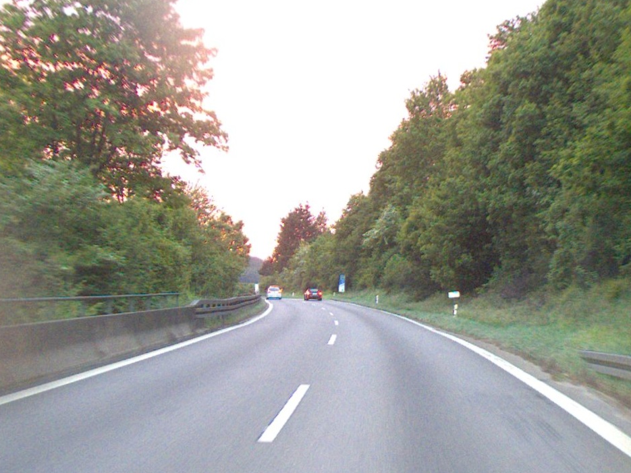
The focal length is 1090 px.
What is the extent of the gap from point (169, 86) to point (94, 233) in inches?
334

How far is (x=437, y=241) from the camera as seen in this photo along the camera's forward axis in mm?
68117

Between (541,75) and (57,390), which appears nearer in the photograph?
(57,390)

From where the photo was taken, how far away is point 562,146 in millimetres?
50369

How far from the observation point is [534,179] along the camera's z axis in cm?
5170

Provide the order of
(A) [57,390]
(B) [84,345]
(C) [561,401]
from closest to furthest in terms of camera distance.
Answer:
(C) [561,401]
(A) [57,390]
(B) [84,345]

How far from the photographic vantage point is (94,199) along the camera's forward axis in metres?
37.3

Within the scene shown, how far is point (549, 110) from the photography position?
169ft

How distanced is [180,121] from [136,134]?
2519 millimetres

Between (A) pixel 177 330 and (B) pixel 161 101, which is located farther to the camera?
(B) pixel 161 101

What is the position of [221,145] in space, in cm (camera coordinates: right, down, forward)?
(-380, -352, 4513)

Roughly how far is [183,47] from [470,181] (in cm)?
2431

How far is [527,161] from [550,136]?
5.32 ft

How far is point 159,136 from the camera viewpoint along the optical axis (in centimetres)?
4706

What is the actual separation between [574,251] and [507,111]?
15.3 m

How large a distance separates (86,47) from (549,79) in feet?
83.6

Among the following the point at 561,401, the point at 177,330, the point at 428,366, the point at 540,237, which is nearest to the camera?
the point at 561,401

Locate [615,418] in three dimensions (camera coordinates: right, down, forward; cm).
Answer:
(376, 217, 1338)

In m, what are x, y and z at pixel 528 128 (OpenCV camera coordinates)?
(10.40, -5.03, 52.68)

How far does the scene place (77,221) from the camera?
3779 cm

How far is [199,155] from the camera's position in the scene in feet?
145

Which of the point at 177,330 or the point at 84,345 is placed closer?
the point at 84,345

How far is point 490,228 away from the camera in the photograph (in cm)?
6723
